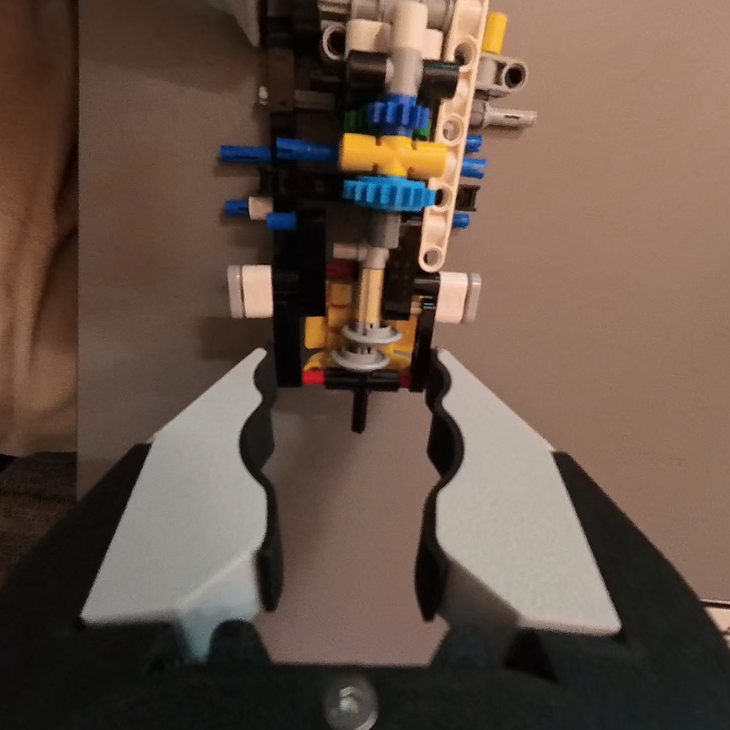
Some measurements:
the spot at pixel (69, 560) distance from lens: 67 millimetres
measured distance the spot at pixel (476, 220) to the spot at pixel (247, 88): 87 millimetres
depth reading for the spot at pixel (173, 647): 60 millimetres
